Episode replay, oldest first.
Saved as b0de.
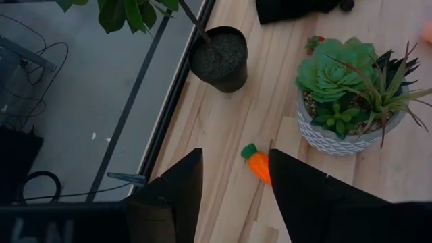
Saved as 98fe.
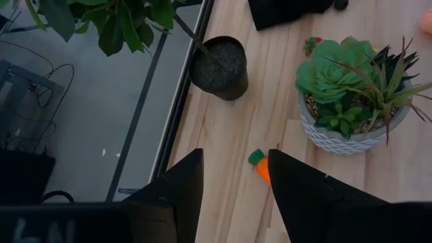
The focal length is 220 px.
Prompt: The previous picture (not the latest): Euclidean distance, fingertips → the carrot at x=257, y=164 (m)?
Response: about 0.286 meters

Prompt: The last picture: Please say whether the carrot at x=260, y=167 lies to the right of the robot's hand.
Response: yes

